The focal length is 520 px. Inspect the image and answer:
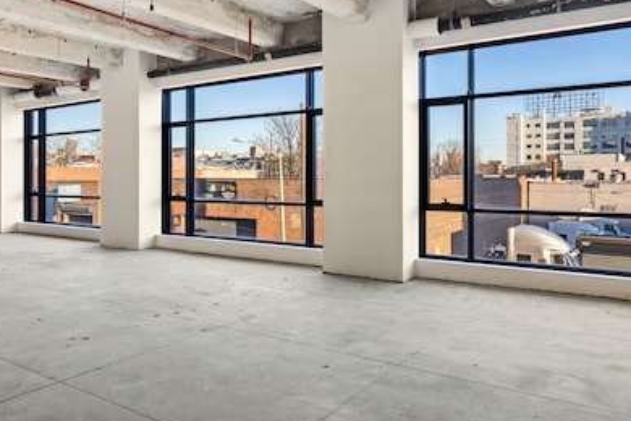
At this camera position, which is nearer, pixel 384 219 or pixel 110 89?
pixel 384 219

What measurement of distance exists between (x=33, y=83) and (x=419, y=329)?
9.01 m

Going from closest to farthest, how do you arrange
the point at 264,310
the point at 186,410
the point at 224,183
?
the point at 186,410 < the point at 264,310 < the point at 224,183

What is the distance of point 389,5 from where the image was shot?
571 cm

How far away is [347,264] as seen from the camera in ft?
20.5

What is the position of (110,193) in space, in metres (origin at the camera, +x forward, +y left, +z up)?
(8.57, 3.41, 0.29)

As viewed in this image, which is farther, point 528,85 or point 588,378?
point 528,85

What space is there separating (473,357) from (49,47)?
22.8 ft

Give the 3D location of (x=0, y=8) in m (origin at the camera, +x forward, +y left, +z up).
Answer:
(5.38, 3.39, 2.17)

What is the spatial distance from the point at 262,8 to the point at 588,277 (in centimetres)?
478

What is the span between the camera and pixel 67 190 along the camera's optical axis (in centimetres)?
1045

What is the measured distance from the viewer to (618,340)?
385 centimetres

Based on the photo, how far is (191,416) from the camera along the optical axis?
2588 mm

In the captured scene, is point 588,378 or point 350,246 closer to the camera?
point 588,378

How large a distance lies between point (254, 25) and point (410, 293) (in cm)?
391

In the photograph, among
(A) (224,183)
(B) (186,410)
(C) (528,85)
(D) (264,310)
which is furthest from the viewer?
(A) (224,183)

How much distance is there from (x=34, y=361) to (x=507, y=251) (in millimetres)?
4677

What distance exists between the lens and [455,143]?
6.03 meters

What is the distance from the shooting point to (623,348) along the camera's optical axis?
12.1 ft

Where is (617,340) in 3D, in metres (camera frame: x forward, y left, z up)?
(3.85, -2.15, -0.92)

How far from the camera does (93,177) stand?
10.2 metres

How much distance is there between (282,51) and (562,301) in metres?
4.45

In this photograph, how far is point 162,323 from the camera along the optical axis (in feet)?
13.8
